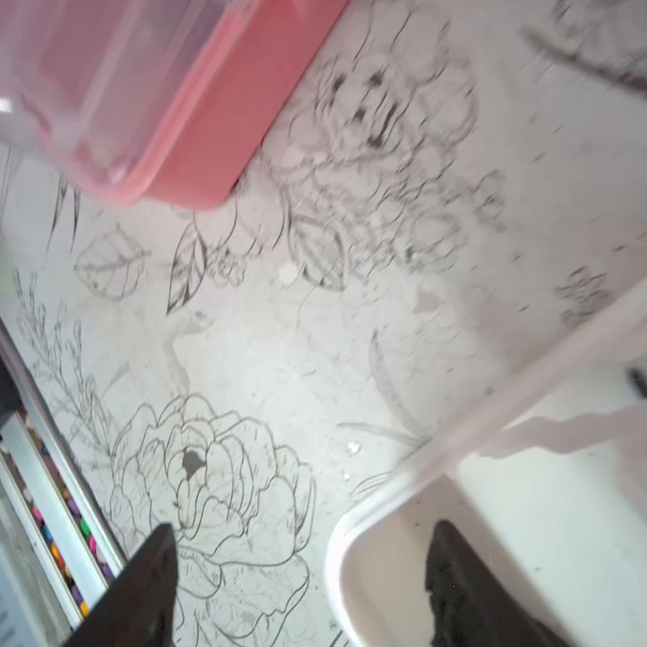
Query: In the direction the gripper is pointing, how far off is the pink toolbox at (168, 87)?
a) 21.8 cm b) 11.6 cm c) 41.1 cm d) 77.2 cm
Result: b
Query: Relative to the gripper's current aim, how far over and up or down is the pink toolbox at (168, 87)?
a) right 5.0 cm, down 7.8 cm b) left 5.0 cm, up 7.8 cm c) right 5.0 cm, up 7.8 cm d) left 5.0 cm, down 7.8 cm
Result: b
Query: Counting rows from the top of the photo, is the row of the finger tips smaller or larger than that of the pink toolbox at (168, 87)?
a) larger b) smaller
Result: a
